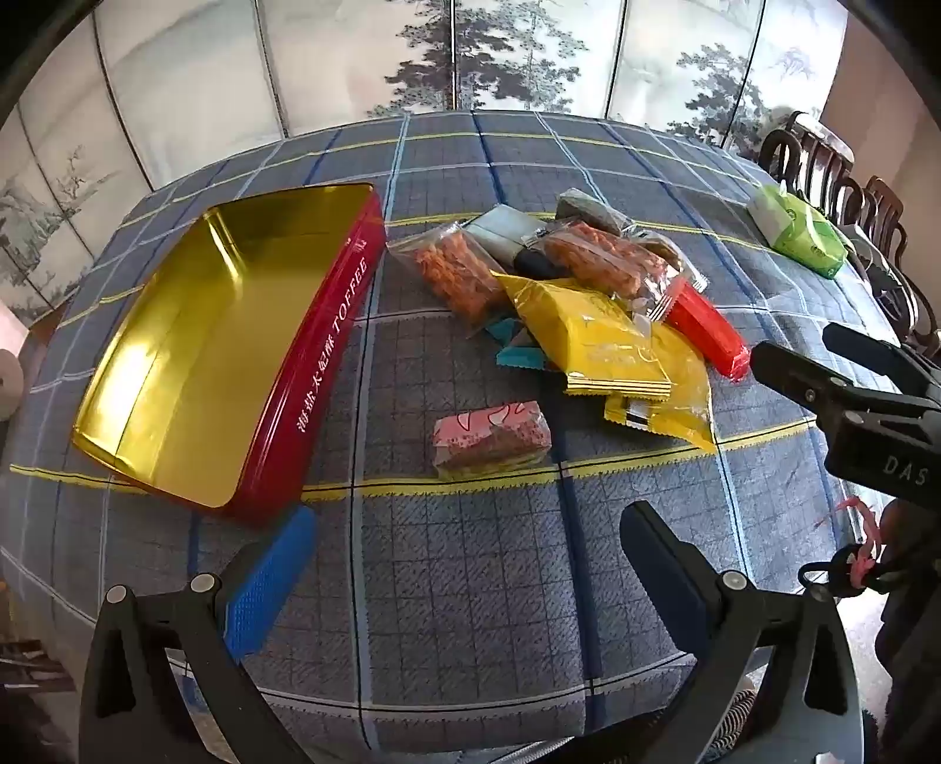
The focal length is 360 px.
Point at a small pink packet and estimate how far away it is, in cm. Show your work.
Position in the image: (491, 438)
Opposite edges: (434, 452), (549, 428)
Size in the image = √((549 − 434)² + (452 − 428)²) = 117 px
Real size ≈ 5.0 cm
Distance from the camera = focal length × real size ÷ size in the image = 360 × 5.0 ÷ 117 = 15.4 cm
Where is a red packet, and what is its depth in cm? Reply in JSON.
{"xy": [706, 329], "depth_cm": 19.2}
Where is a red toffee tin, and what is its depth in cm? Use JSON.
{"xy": [330, 359], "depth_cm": 18.9}
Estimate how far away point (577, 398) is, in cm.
19.2
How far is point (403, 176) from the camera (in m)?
0.32
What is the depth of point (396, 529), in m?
0.16
